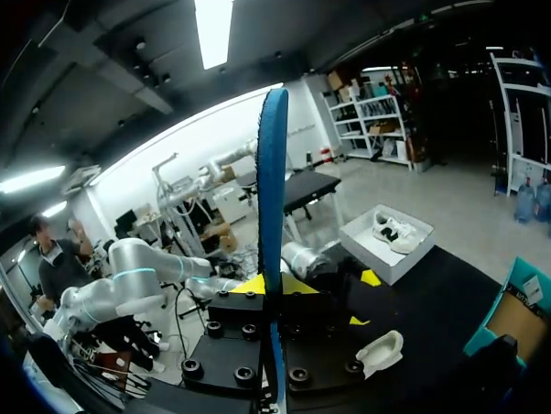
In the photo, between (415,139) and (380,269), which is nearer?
(380,269)

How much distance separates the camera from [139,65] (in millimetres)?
1701

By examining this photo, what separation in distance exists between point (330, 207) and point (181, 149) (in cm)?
368.7

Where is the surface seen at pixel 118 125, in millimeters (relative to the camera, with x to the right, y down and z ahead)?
(-3895, -2011, 3296)

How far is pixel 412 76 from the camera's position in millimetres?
2172

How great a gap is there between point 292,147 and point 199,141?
2.335 meters

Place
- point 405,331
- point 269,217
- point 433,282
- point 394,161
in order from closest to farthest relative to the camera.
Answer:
point 269,217 → point 405,331 → point 433,282 → point 394,161

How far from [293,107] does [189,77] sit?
8.864ft

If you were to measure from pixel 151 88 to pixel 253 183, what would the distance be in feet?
8.294

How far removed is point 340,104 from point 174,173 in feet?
14.450

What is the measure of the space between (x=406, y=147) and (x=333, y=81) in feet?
8.686

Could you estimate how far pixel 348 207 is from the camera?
278.3 centimetres

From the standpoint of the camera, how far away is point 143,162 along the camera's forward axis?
4040mm

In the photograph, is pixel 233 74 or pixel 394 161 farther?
pixel 233 74

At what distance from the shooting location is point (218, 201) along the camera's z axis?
3652 millimetres

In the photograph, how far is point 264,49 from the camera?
333.4cm

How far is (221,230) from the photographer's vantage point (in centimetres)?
309.1

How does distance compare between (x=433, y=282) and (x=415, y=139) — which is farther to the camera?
(x=415, y=139)

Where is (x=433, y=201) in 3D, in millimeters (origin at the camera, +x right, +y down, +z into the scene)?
(2087, -57, 1935)

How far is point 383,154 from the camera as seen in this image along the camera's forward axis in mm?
3571

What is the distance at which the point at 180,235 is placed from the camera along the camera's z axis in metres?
2.034

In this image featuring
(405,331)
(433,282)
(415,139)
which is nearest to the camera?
(405,331)

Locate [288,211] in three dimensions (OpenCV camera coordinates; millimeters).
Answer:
(119, 37, 1742)
